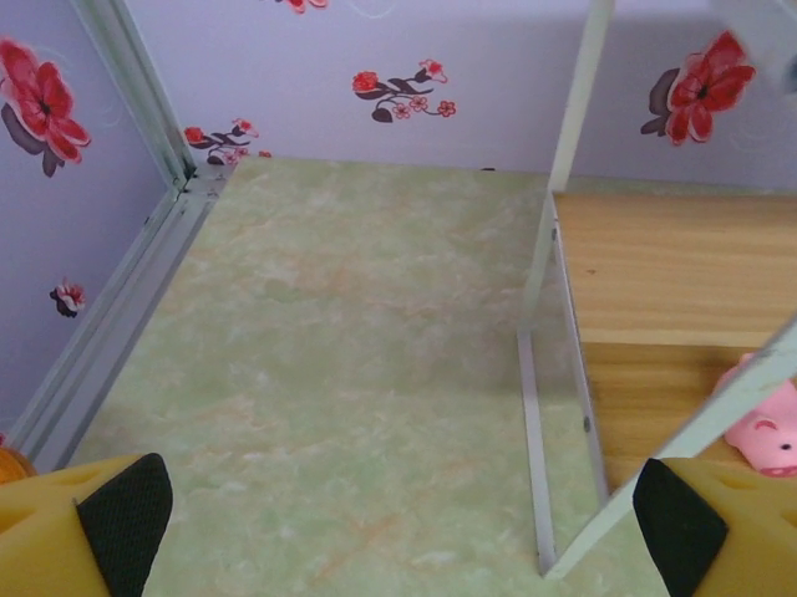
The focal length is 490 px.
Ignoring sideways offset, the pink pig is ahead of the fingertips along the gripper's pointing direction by 8.0 centimetres.
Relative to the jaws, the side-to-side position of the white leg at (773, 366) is 8.5 centimetres to the right.
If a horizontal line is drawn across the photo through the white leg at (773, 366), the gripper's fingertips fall below it.
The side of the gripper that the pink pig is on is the right.
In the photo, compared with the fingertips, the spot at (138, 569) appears lower.
